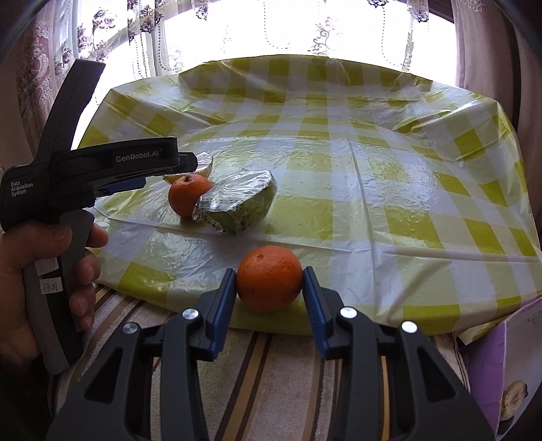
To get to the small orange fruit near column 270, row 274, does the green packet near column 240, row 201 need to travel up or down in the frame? down
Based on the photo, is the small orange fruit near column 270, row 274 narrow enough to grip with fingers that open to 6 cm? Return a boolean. true
